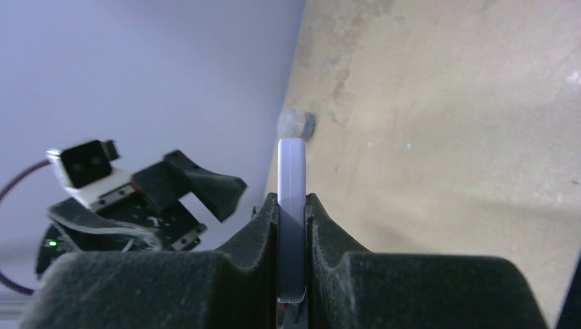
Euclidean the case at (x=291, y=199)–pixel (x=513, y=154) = 7.7 in
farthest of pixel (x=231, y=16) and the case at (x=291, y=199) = Pixel (x=231, y=16)
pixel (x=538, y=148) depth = 8.1 in
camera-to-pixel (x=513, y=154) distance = 8.7 in
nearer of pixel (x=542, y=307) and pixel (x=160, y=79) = Pixel (x=542, y=307)
